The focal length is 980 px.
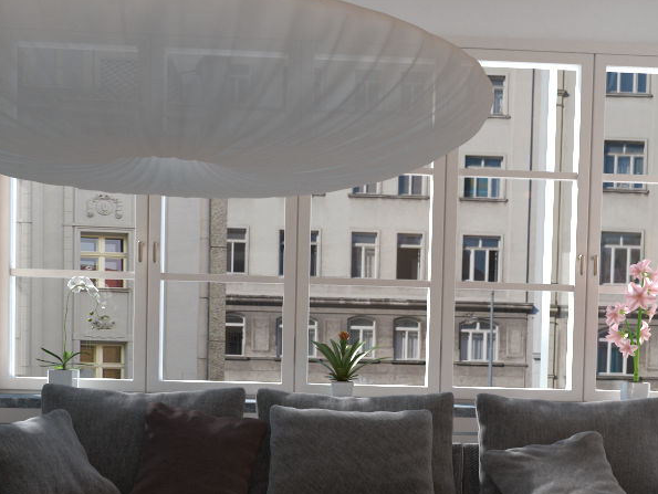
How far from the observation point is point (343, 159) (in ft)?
6.95

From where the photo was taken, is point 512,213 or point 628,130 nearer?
point 628,130

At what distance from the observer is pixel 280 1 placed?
165cm

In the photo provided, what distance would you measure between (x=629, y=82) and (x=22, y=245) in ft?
123

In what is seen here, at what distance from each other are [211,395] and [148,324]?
0.74 metres

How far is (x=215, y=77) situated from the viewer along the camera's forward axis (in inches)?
67.9

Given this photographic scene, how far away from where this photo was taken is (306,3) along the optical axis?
5.48 ft

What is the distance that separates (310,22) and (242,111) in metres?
0.22

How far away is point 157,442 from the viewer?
12.3 feet

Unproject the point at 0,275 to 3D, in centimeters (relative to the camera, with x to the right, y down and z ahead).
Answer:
(-151, 14, 461)

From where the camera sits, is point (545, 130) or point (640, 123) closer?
point (640, 123)

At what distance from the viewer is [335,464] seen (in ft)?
12.1

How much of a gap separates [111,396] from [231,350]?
57.5m

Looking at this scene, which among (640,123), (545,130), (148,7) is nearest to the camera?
(148,7)

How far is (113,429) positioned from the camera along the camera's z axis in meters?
3.86

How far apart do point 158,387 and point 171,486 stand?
989 mm

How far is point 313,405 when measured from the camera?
13.0ft

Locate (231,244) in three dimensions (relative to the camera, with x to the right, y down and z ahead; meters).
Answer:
(-6.02, -0.07, 61.83)

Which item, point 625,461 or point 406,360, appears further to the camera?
point 406,360

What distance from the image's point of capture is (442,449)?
389cm

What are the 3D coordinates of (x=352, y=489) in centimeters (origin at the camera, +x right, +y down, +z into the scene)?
(9, 92, 364)

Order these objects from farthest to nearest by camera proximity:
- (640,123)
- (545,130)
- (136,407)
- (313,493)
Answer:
(545,130), (640,123), (136,407), (313,493)

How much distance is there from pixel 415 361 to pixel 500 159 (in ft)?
42.2
